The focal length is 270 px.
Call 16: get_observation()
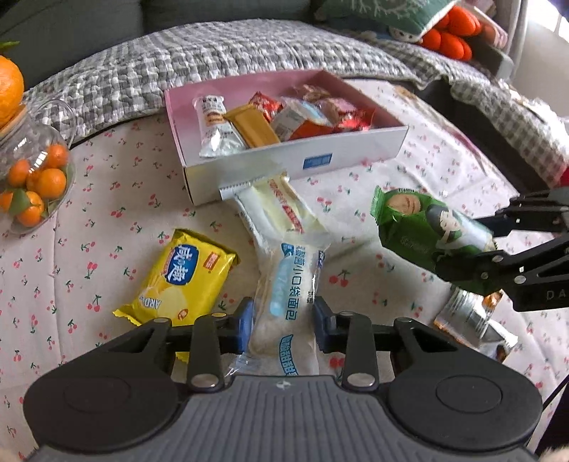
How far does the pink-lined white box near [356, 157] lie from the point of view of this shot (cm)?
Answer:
Around 26.9 cm.
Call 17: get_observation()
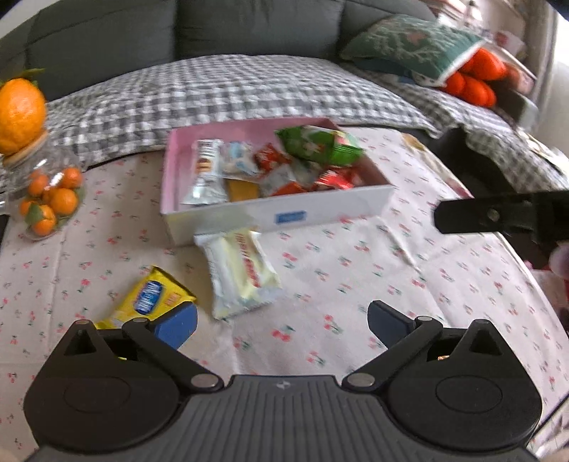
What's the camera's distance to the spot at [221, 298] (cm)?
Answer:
Around 21.8 cm.
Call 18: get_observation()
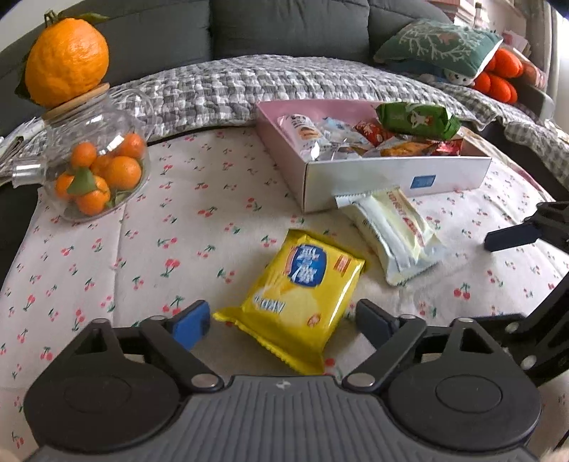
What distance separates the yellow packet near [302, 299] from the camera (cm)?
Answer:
Around 14.0 cm.
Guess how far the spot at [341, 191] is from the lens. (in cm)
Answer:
Around 21.2 cm.
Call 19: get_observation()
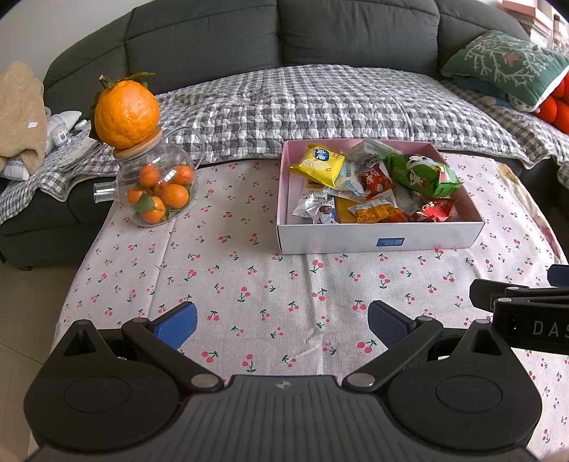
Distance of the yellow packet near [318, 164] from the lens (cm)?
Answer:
Around 33.2 cm.
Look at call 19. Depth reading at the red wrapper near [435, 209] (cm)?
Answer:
Around 27.3 cm.
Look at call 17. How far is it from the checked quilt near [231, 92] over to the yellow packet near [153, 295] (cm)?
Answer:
Around 36.1 cm.
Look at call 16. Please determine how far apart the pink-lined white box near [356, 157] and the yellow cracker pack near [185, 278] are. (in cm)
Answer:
Around 21.0 cm.
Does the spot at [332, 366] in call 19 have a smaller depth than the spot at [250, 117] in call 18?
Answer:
Yes.
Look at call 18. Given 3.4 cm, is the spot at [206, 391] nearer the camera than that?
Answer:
No.
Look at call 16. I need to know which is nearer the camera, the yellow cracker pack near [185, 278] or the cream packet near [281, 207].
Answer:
The yellow cracker pack.
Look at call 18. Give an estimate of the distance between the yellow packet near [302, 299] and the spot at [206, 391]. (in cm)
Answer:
Around 8.9 cm.
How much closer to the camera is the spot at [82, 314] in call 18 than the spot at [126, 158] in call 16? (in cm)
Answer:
12.4 cm.
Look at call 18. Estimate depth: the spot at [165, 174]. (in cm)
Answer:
Around 28.0 cm.
